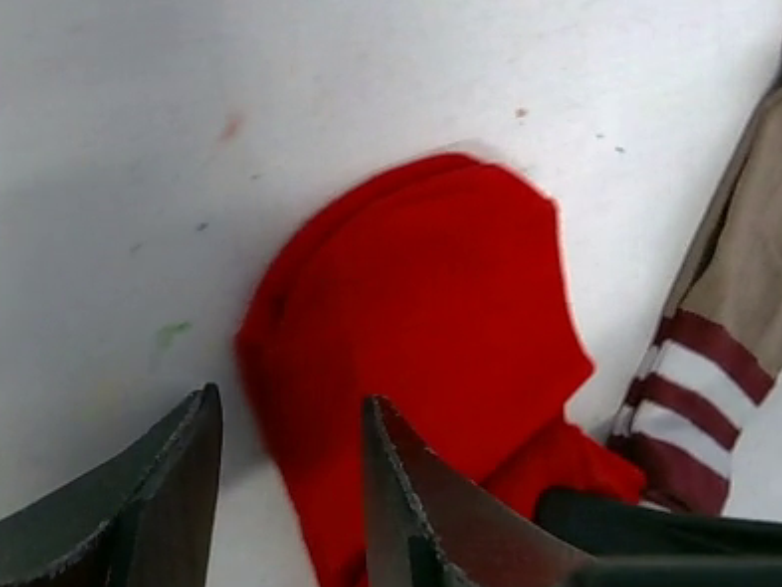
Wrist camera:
The approach depth from the fingertips to the bright red fabric sock is about 2.7 cm.
With the gripper as reference, the bright red fabric sock sits to the right.
